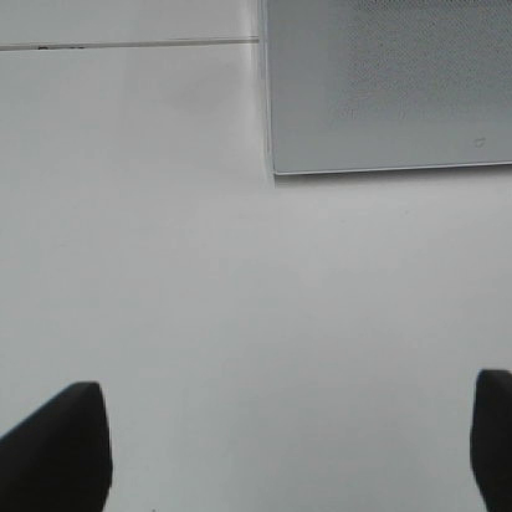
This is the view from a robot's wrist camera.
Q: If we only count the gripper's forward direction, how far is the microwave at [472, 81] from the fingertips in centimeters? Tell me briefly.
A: Something like 38.9 centimeters.
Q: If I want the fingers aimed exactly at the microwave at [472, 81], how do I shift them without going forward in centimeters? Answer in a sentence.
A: Jog 14.1 centimeters right and 4.1 centimeters up.
